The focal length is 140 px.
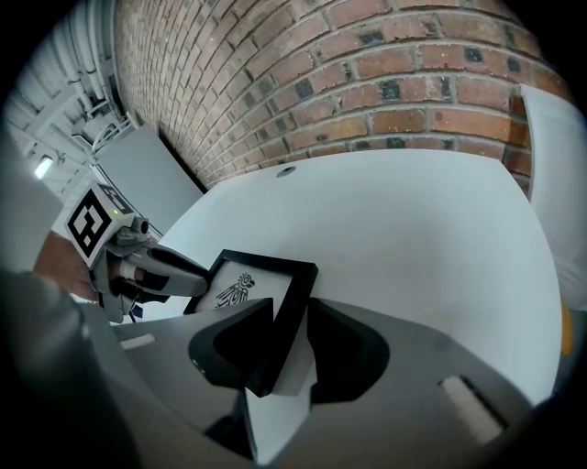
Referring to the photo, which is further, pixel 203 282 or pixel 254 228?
pixel 254 228

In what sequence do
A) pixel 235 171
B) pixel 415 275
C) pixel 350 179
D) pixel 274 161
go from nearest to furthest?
pixel 415 275 < pixel 350 179 < pixel 274 161 < pixel 235 171

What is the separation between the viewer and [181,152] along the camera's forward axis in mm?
842

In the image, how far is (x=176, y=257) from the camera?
181 mm

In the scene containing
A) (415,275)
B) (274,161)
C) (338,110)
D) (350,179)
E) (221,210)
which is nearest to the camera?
(415,275)

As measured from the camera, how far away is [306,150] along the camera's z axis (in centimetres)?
37.0

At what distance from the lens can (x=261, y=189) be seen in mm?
354

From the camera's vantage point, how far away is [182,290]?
5.23 inches

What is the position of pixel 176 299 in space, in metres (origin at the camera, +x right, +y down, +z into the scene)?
(-0.222, 0.127, 0.204)

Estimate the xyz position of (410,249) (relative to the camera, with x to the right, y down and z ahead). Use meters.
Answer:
(0.105, 0.015, 0.101)

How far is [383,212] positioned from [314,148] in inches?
12.00

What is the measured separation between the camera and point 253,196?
0.34m

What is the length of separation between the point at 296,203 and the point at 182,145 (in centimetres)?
111.1

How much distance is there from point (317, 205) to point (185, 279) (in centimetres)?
20.1

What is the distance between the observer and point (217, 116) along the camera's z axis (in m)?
0.41

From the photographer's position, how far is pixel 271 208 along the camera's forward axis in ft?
0.84

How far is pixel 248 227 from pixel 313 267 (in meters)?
0.17

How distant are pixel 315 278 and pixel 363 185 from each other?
0.507 feet

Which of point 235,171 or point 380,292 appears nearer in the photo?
point 380,292

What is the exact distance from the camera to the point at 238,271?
16.5 centimetres

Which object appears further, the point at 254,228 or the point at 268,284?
the point at 254,228

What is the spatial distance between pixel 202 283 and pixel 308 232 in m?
0.15

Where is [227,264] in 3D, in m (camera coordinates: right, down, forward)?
(-0.094, 0.045, 0.185)
